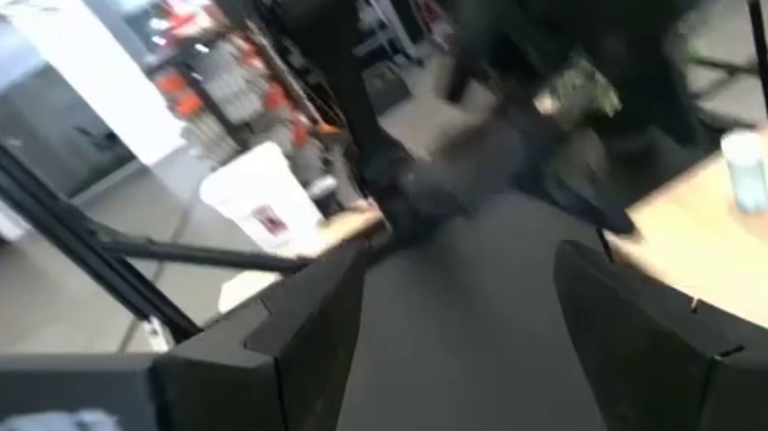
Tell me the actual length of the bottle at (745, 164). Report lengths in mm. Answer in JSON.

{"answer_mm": 70}

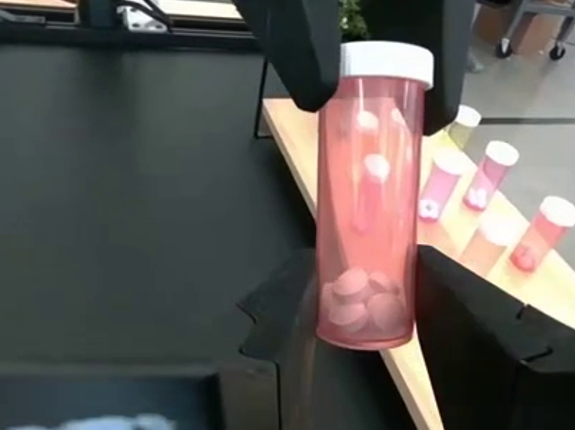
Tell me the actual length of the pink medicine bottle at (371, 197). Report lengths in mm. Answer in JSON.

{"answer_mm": 65}

